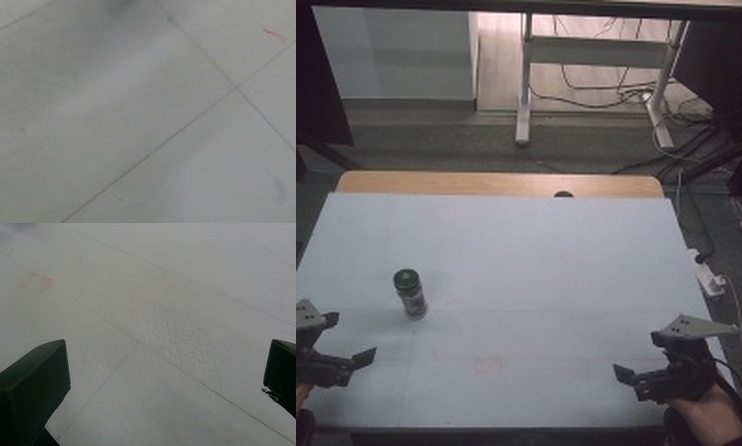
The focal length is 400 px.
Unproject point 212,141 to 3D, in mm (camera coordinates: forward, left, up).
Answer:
(184, -29, -13)

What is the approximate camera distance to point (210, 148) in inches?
7.18

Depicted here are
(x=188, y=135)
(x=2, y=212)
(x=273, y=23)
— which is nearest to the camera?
(x=2, y=212)

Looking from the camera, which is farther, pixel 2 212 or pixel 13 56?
pixel 13 56

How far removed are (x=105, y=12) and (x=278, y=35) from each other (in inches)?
3.67

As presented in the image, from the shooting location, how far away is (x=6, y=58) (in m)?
0.19

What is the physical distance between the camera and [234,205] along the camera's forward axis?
0.17 metres

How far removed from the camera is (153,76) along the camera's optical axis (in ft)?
0.63

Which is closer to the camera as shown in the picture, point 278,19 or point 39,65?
point 39,65

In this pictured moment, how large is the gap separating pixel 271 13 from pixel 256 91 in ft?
0.17

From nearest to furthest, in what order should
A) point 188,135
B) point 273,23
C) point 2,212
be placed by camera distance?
1. point 2,212
2. point 188,135
3. point 273,23

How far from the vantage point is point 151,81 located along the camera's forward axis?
19.1 centimetres

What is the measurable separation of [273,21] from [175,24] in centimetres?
5.5

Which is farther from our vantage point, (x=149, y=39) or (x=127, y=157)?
(x=149, y=39)

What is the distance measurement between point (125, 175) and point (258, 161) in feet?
0.20

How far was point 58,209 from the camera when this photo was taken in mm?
163

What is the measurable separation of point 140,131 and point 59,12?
0.07 m

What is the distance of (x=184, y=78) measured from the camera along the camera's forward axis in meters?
0.19

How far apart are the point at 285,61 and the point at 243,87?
0.099ft

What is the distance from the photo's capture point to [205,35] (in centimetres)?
20.6

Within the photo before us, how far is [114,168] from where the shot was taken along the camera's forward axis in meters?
0.17

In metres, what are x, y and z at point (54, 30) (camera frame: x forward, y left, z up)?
(0.195, 0.046, 0.040)

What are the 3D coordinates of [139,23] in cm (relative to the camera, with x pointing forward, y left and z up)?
(20.3, 0.5, 4.6)
